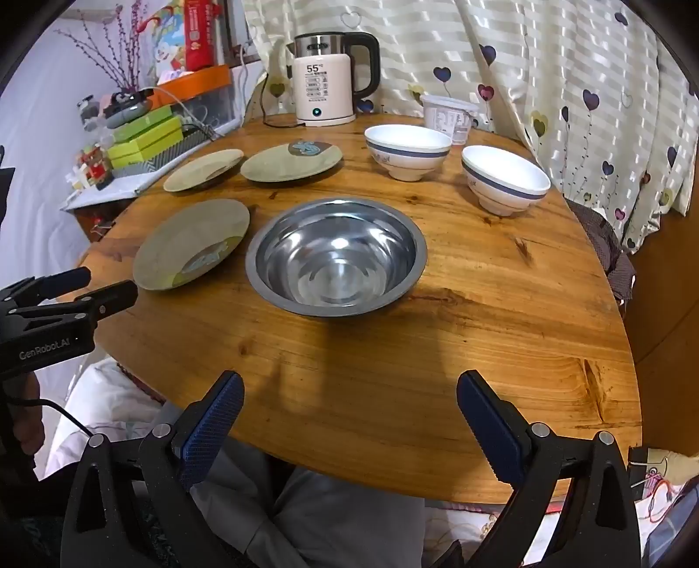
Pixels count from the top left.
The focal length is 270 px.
[request] Please verify whether the lens is less than 6 in from the stainless steel bowl located at (335,256). Answer in JSON.
[reply] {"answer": false}
[request] Could you estimate how far the spot at (375,263) is from the camera? Use inches. Round it. Answer in JSON.
[reply] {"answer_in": 9}
[request] Which one is more in the foreground, the spot at (273,518) or the spot at (469,193)? Answer in JSON.
[reply] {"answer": "spot at (273,518)"}
